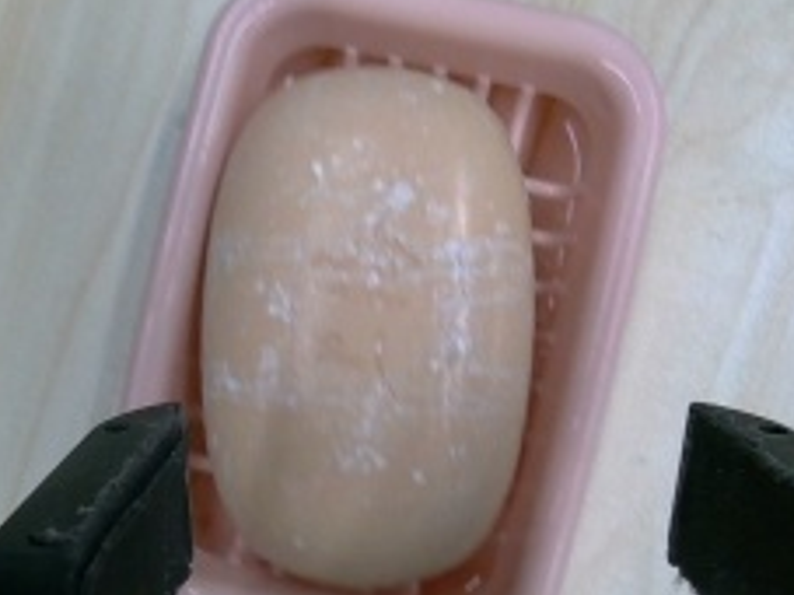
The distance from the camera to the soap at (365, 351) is 12 cm.
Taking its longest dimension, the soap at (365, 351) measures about 9 cm.
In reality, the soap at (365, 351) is 6 cm wide.
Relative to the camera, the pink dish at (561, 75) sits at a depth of 14 cm.
